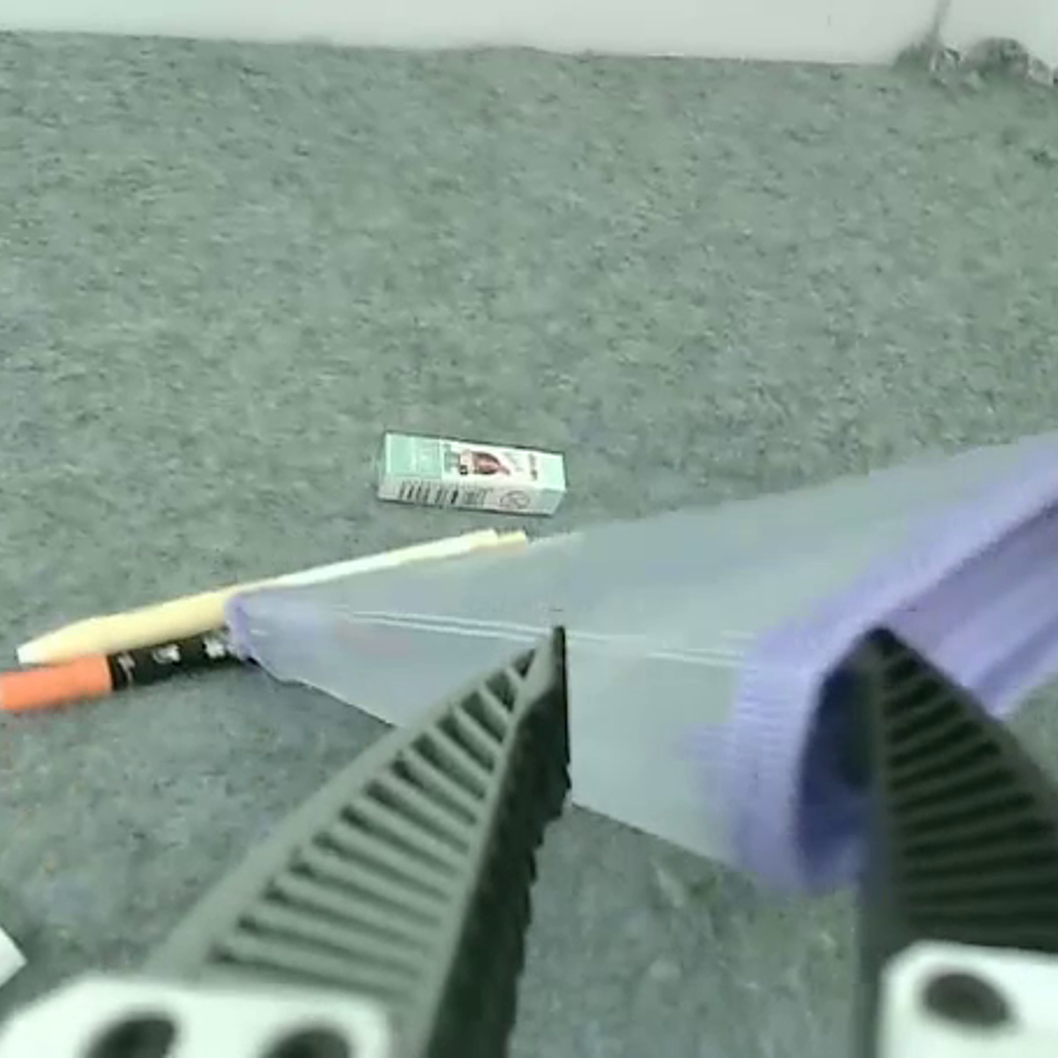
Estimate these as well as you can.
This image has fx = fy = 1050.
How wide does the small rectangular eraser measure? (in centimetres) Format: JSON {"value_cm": 2}
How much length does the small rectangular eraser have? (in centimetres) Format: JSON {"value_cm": 6}
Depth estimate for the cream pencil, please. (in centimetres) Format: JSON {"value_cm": 28}
